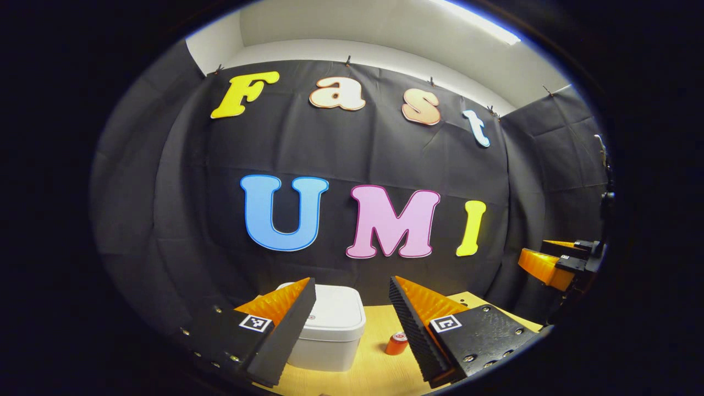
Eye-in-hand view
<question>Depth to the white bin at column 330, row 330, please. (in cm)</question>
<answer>25.2 centimetres</answer>
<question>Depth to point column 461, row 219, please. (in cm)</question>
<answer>67.2 centimetres</answer>
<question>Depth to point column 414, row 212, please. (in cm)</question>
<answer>64.7 centimetres</answer>
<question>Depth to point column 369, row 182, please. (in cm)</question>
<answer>63.0 centimetres</answer>
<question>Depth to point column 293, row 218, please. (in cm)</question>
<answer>59.6 centimetres</answer>
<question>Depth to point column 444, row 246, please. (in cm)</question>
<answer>66.9 centimetres</answer>
